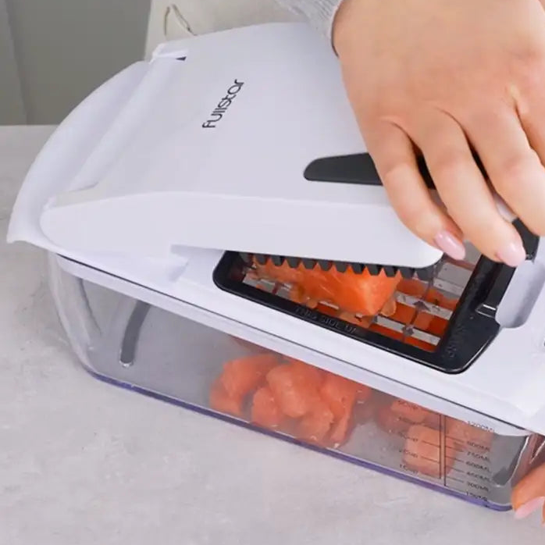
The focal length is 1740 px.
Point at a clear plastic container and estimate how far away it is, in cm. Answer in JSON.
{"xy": [285, 393], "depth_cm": 77.6}
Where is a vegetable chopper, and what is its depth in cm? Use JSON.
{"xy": [299, 272], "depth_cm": 75.3}
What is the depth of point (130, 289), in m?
0.77
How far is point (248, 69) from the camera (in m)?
0.79
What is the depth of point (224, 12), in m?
0.95
